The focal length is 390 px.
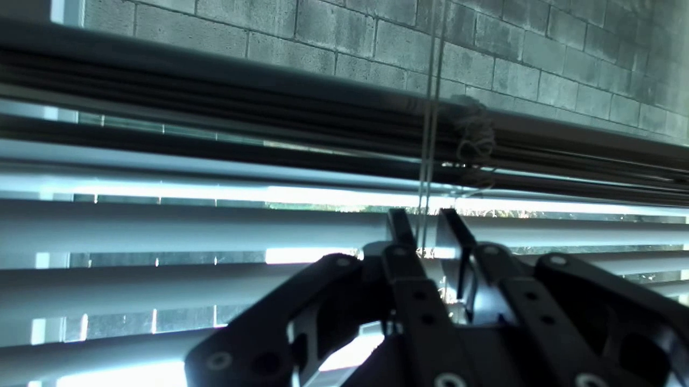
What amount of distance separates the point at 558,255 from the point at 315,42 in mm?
1734

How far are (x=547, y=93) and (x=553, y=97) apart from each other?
65 millimetres

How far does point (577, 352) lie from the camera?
76mm

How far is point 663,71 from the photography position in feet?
9.98

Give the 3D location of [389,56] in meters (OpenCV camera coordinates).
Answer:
(0.200, -0.661, 1.886)

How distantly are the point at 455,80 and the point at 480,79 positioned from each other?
0.18 metres

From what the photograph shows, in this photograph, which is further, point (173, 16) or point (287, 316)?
point (173, 16)

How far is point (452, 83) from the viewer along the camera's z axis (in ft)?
6.86

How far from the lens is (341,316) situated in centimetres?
12.0

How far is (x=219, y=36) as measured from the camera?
4.990 ft

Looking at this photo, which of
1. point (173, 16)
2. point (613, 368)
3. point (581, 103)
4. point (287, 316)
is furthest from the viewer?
point (581, 103)

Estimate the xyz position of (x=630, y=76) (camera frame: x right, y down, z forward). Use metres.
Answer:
(2.032, -0.857, 2.844)

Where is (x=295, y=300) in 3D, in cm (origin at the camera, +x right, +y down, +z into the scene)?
(-1.3, 2.7, 10.2)

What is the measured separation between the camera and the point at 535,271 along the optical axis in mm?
124

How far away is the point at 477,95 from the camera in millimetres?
2180

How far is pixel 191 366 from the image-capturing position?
80mm

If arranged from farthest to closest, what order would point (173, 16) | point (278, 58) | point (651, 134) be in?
point (651, 134) > point (278, 58) > point (173, 16)

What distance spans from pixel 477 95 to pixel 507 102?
0.24 m

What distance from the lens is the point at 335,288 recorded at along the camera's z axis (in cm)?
11.1

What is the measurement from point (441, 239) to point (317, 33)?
170.7cm

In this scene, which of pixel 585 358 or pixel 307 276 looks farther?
pixel 307 276

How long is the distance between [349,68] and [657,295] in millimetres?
1795

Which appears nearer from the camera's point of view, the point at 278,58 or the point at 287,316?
the point at 287,316
